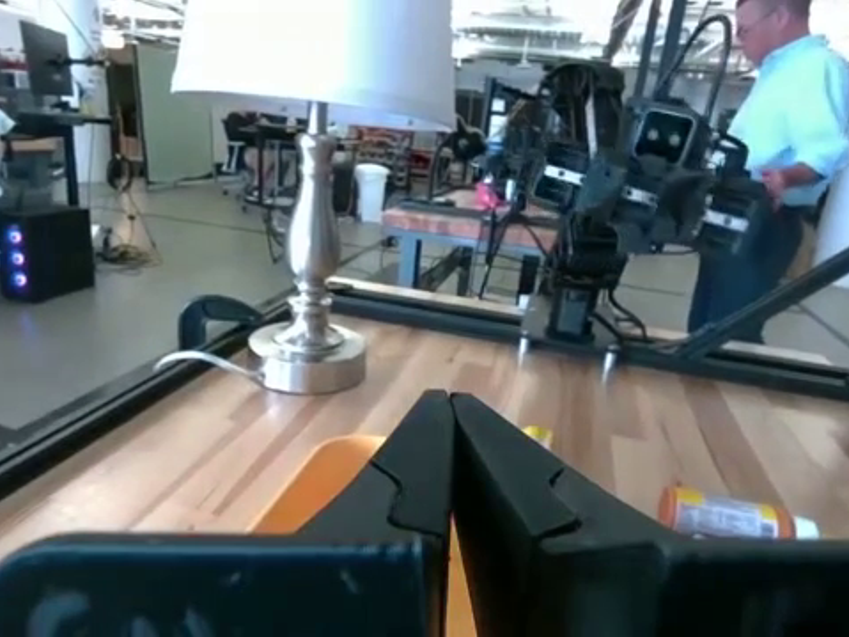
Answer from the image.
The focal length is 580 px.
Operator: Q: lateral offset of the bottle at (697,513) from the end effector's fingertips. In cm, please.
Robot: 19.1 right
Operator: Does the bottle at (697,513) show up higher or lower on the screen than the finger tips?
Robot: lower
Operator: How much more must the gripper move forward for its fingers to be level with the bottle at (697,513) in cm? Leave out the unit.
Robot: 22.8
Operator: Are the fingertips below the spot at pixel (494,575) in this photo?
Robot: no
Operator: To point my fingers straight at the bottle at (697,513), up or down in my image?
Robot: down
